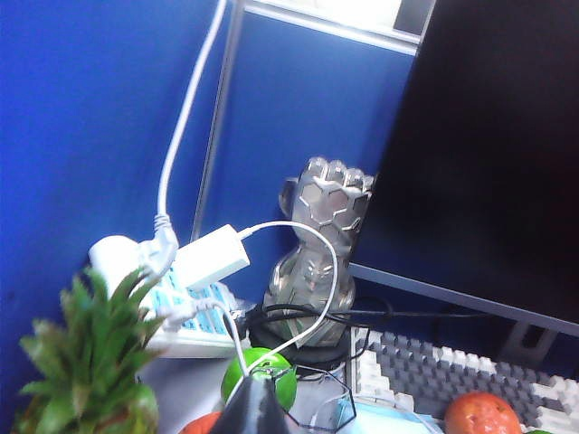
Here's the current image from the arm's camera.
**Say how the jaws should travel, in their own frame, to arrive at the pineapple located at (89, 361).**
123mm to the left, then 126mm down, then 118mm forward

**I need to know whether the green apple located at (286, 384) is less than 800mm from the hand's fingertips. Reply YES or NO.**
YES

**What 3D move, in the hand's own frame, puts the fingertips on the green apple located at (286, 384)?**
4mm to the left, then 285mm down, then 230mm forward

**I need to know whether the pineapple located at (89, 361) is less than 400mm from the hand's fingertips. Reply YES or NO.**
YES

